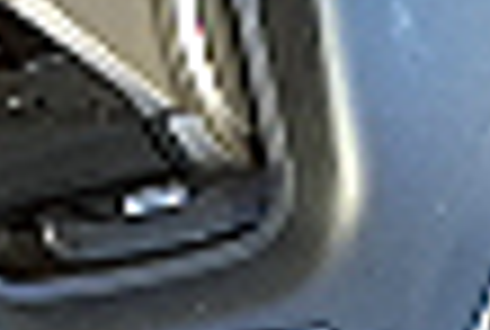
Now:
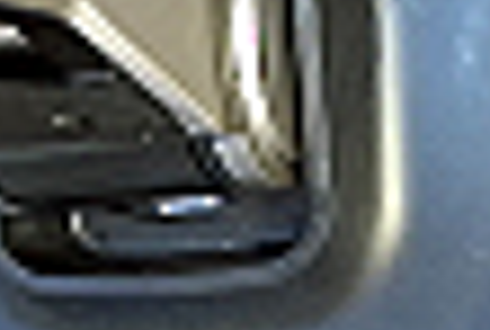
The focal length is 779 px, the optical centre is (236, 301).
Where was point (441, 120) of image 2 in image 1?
[386, 82]
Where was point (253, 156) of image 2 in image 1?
[209, 132]
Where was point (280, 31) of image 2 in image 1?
[223, 17]
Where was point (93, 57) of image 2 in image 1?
[39, 40]
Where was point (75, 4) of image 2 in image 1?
out of view
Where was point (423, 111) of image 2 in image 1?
[368, 76]
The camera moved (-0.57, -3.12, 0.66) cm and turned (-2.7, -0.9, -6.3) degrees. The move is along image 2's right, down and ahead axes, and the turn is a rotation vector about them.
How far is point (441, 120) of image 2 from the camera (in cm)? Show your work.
In image 1: (386, 82)
Lens distortion: small
Without the rotation = (386, 82) rotated by (2.7, 0.9, 6.3) degrees = (427, 60)
Shift in y = 60 − 120 = -60 px
Pixels from centre = 60 − 301 = -241 px
Depth = (focal length × move down − pixels from centre × move ahead) / shift = (779 × (-3.12) − (-241) × 0.66) / (-60) = (-2430.48 − (-159.06)) / (-60) = -2271.42 / (-60) = 37.9 cm
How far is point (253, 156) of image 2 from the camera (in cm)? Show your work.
In image 1: (209, 132)
Lens distortion: small
Without the rotation = (209, 132) rotated by (2.7, 0.9, 6.3) degrees = (242, 92)
Shift in y = 92 − 156 = -64 px
Pixels from centre = 92 − 301 = -209 px
Depth = (focal length × move down − pixels from centre × move ahead) / shift = (779 × (-3.12) − (-209) × 0.66) / (-64) = (-2430.48 − (-137.94)) / (-64) = -2292.54 / (-64) = 35.8 cm
